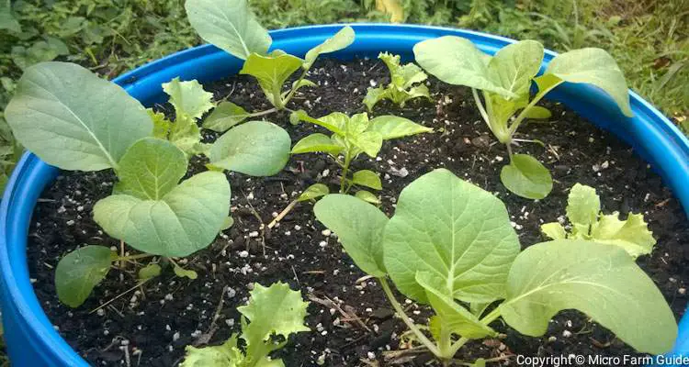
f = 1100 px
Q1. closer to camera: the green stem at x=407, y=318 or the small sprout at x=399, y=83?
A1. green stem

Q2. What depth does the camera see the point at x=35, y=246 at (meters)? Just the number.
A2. 0.817

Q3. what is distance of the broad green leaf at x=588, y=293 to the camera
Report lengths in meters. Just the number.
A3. 0.674

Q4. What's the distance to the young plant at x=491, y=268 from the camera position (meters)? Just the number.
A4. 0.715

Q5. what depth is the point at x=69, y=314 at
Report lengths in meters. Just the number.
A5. 0.776

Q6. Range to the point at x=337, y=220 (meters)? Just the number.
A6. 0.721

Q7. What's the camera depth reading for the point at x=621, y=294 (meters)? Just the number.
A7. 0.667

